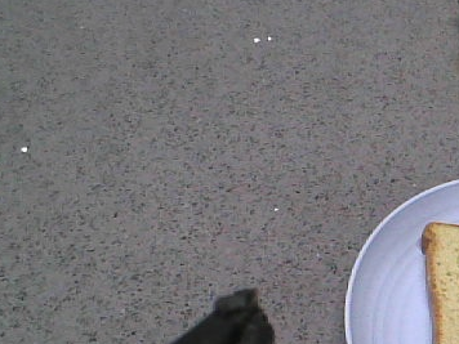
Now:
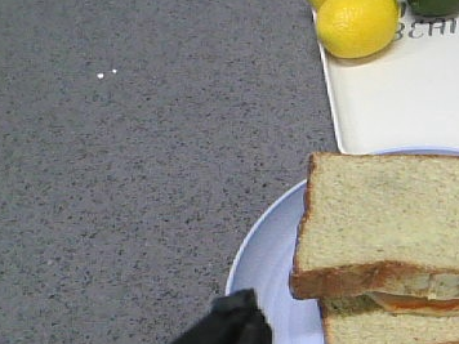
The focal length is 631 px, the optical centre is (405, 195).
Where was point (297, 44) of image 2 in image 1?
[443, 50]
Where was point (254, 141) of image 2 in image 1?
[389, 135]
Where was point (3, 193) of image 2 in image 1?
[154, 130]
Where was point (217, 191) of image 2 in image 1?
[347, 175]
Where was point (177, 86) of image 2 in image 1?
[324, 66]
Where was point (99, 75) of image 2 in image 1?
[256, 39]
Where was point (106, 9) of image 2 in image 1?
out of view
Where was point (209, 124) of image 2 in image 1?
[349, 109]
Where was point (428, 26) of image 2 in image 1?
out of view
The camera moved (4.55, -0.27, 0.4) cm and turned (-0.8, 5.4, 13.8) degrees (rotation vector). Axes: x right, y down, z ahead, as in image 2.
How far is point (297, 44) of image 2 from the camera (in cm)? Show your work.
Same point in image 1: (443, 50)
Lens distortion: small
With the camera's turn undone = (443, 50) rotated by (0.8, -5.4, -13.8) degrees = (347, 43)
Disparity in x = 347 - 297 = 50 px
Pixels from centre = 347 - 405 = -58 px
Depth = (focal length * move right - pixels from centre * move ahead) / disparity = (631 * 4.55 - (-58) * 0.4) / 50 = (2871.05 - (-23.2)) / 50 = 2894.25 / 50 = 57.9 cm
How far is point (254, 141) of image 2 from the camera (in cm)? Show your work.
Same point in image 1: (389, 135)
Lens distortion: small
With the camera's turn undone = (389, 135) rotated by (0.8, -5.4, -13.8) degrees = (315, 138)
Disparity in x = 315 - 254 = 61 px
Pixels from centre = 315 - 405 = -90 px
Depth = (focal length * move right - pixels from centre * move ahead) / disparity = (631 * 4.55 - (-90) * 0.4) / 61 = (2871.05 - (-36)) / 61 = 2907.05 / 61 = 47.7 cm
